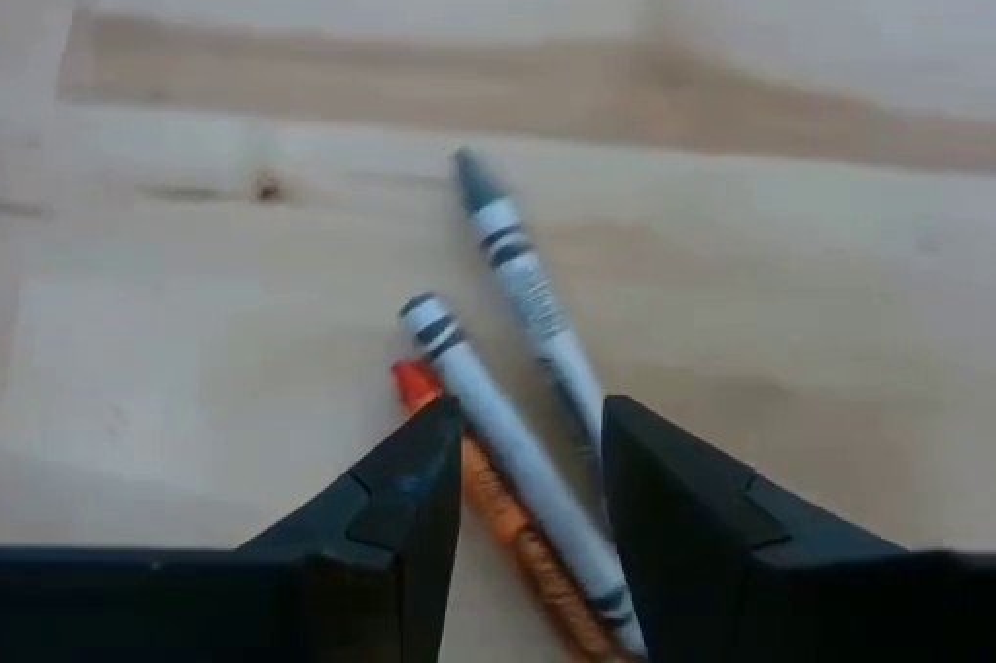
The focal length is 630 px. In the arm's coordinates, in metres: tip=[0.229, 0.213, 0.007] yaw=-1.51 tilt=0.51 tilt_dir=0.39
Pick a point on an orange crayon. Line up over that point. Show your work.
Orange crayon: at (506, 527)
Spot straight below the gripper: (546, 424)
Error right in the image ~ -0.007 m
Error up in the image ~ -0.019 m
Image right, in the arm's axes = (cos(yaw), sin(yaw)) = (cos(-1.51), sin(-1.51)) = (0.061, -0.998)
Image up, in the arm's axes = (-sin(yaw), cos(yaw)) = (0.998, 0.061)
Move = error right * image right + error up * image up = -0.007 * (0.061, -0.998) + (-0.019) * (0.998, 0.061) = (-0.019, 0.006) m
Target = tip + move = (0.229, 0.213) + (-0.019, 0.006) = (0.210, 0.219) m
Length of the move = sqrt((-0.019)**2 + 0.006**2) = 0.01992 m
Lined up before moving (within 0.02 m)? 0.01992 < 0.02, so yes
